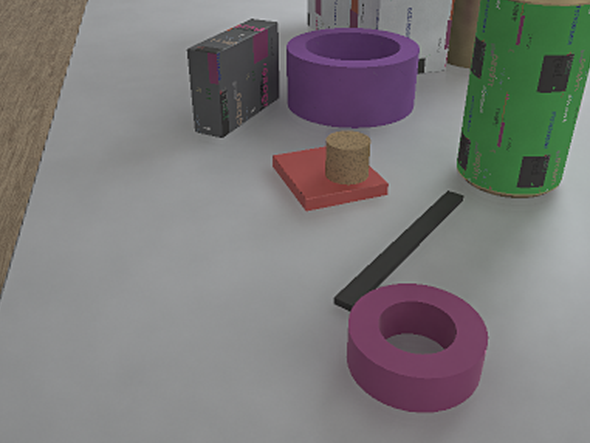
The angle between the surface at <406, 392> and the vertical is 0 degrees.
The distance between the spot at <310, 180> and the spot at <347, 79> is 0.107 m.
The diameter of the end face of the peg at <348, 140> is 0.027 m.
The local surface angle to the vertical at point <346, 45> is 0 degrees.
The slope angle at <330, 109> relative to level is 90 degrees.
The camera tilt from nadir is 57 degrees.
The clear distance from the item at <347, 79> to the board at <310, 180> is 0.044 m.
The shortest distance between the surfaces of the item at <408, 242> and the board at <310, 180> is 0.031 m.
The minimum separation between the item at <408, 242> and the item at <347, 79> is 0.111 m.
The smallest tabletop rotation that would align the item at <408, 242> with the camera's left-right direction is 53 degrees.
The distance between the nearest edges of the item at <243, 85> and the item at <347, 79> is 0.007 m.
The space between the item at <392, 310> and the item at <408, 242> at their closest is 0.010 m.
